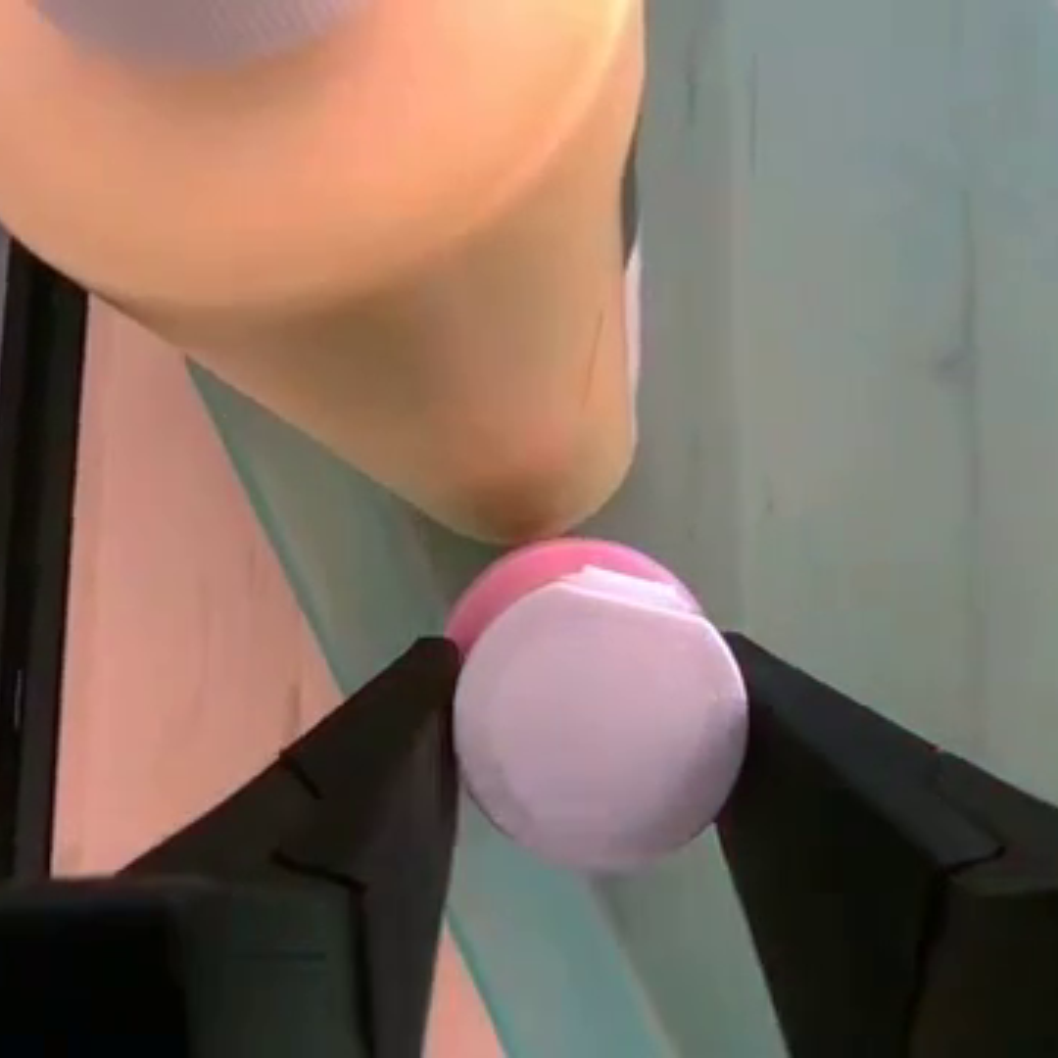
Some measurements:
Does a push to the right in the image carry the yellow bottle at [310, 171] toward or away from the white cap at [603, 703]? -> toward
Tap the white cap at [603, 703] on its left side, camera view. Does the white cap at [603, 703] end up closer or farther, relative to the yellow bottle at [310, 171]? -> farther
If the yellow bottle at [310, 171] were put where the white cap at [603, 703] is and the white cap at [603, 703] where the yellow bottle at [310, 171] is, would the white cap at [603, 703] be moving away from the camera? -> no
